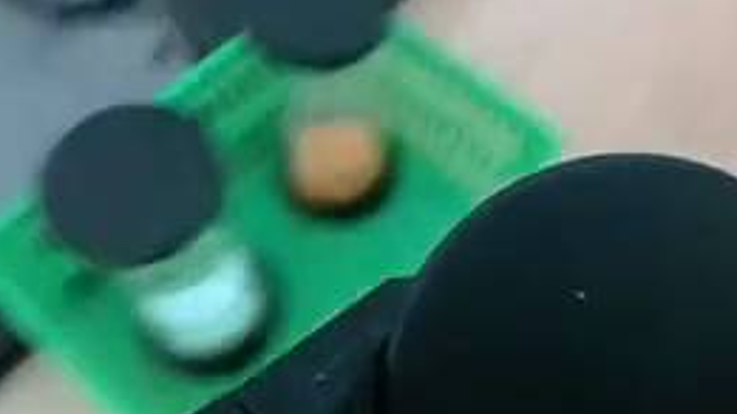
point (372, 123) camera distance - 0.330 m.
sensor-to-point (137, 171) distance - 0.236 m.
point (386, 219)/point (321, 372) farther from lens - Point (386, 219).
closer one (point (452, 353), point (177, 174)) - Point (452, 353).
